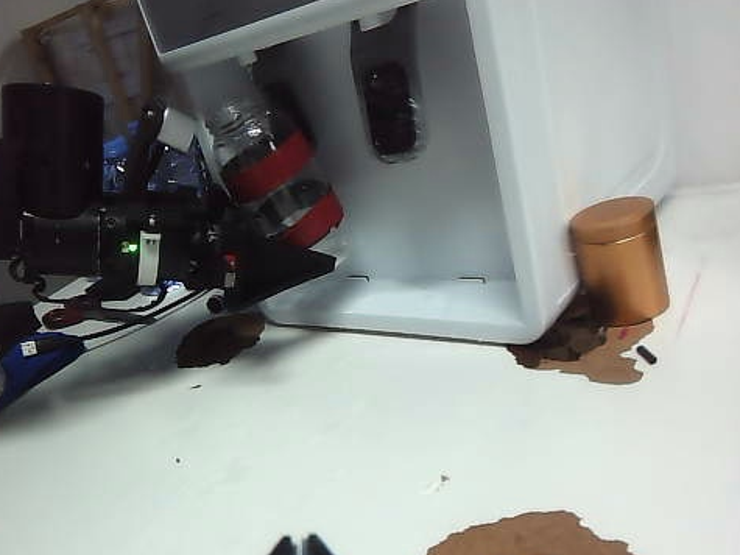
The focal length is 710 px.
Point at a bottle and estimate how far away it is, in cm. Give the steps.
Position in the image: (265, 158)
Edges: (223, 106), (321, 237)
Size in the image = √((321 − 223)² + (237 − 106)²) = 164 px
Actual size ≈ 10.8 cm
Distance from the camera = focal length × actual size ÷ size in the image = 710 × 10.8 ÷ 164 = 46.8 cm
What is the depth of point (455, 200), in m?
0.46
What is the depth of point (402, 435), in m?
0.40
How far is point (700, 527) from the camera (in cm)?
28.4
